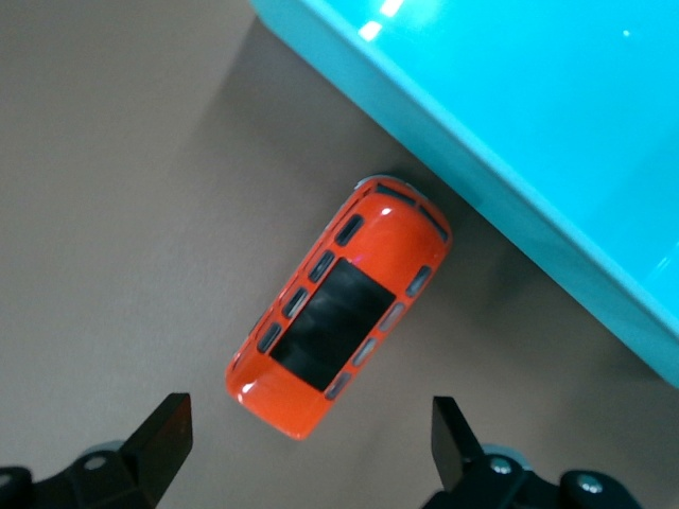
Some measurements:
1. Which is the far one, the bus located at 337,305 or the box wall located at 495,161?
bus
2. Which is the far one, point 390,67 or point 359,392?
point 359,392
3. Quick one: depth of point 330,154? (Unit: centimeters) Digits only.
20.4
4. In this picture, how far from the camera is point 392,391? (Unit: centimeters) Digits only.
21.8
